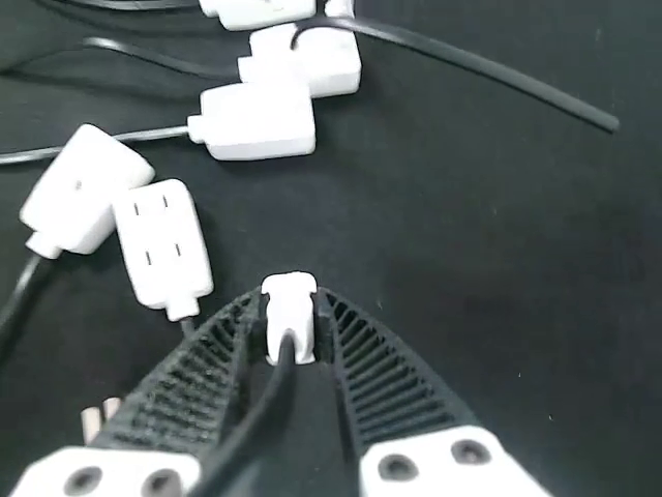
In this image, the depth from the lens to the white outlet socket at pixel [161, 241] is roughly 7.4 in.
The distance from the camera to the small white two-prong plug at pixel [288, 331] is 4.9 in.
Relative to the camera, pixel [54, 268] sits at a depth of 8.0 in.
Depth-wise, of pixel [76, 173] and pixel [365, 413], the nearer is pixel [365, 413].
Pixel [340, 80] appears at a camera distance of 8.6 in.
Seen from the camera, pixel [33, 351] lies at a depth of 7.6 in.
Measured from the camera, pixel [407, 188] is 8.5 in away.
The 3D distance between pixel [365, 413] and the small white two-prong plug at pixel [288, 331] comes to 1.6 in.
